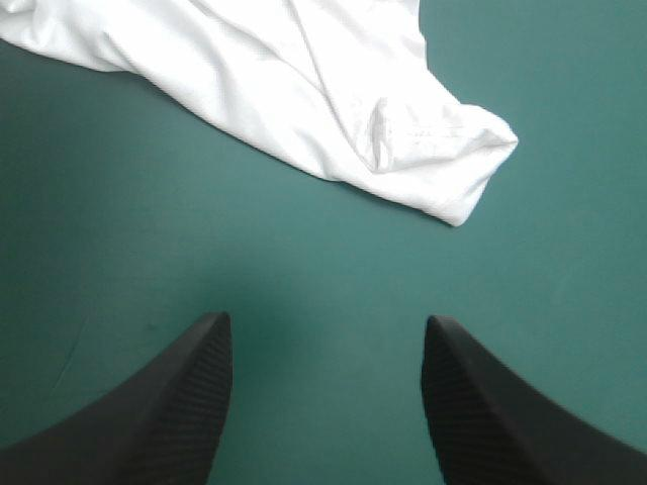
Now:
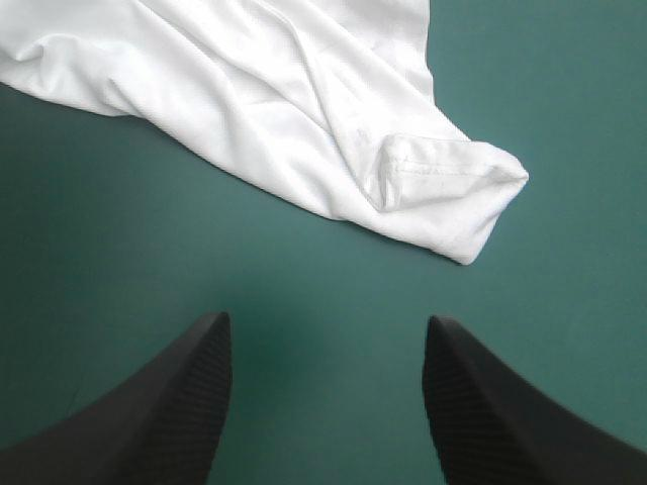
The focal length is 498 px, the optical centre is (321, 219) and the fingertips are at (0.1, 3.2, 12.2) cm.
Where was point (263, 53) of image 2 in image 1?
[257, 11]
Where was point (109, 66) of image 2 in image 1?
[103, 19]
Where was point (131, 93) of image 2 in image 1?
[126, 48]
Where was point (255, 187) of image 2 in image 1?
[249, 146]
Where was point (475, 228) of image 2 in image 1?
[466, 190]
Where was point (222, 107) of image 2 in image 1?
[217, 65]
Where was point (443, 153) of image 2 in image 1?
[435, 115]
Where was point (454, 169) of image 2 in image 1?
[446, 131]
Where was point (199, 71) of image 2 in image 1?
[194, 28]
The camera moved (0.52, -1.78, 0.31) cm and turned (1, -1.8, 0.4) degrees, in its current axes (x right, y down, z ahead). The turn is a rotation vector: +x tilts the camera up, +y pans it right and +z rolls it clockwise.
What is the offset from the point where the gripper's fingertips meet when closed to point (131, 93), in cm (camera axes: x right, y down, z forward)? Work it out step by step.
Same point in image 1: (126, 48)
Lens distortion: small
Corrected for the turn = (126, 48) rotated by (-1, 1.8, -0.4) degrees = (144, 61)
Disparity in y = 61 − 93 = -32 px
Pixels from centre = 61 − 219 = -158 px
Depth = (focal length × move down − pixels from centre × move ahead) / disparity = (498 × (-1.78) − (-158) × 0.31) / (-32) = (-886.44 − (-48.98)) / (-32) = -837.46 / (-32) = 26.2 cm
Right of the camera = (x − centre x) × depth / focal length = (131 − 321) × 26.2 / 498 = -10.0 cm
Down from the camera = (y − centre y) × depth / focal length = (93 − 219) × 26.2 / 498 = -6.6 cm
From the fingertips = (right, down, depth) − fingertips = (-10.0, -6.6, 26.2) − (0.1, 3.2, 12.2) = (-10.1, -9.8, 14.0) cm
Between the fingers? no
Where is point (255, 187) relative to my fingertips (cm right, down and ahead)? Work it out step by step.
Same point in image 1: (249, 146)
Lens distortion: small
Corrected for the turn = (249, 146) rotated by (-1, 1.8, -0.4) degrees = (265, 156)
Disparity in y = 156 − 187 = -31 px
Pixels from centre = 156 − 219 = -63 px
Depth = (focal length × move down − pixels from centre × move ahead) / disparity = (498 × (-1.78) − (-63) × 0.31) / (-31) = (-886.44 − (-19.53)) / (-31) = -866.91 / (-31) = 28.0 cm
Right of the camera = (x − centre x) × depth / focal length = (255 − 321) × 28.0 / 498 = -3.7 cm
Down from the camera = (y − centre y) × depth / focal length = (187 − 219) × 28.0 / 498 = -1.8 cm
From the fingertips = (right, down, depth) − fingertips = (-3.7, -1.8, 28.0) − (0.1, 3.2, 12.2) = (-3.8, -5.0, 15.8) cm
Between the fingers? no
